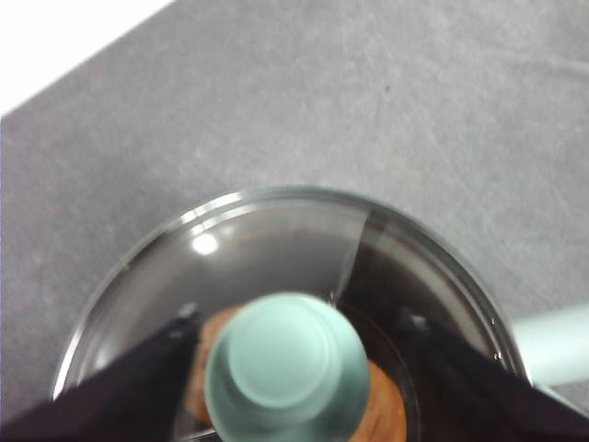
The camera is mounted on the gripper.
1. For this image, determine the depth of the spot at pixel (429,140). In cm, please.
38 cm
2. The spot at pixel (177,33) closer than 100 cm to the lens? Return a boolean.
true
3. What distance is the spot at pixel (413,146) from the camera at? In cm, please.
37 cm
4. the spot at pixel (391,179) further from lens than the spot at pixel (272,289)
Return a boolean.
true
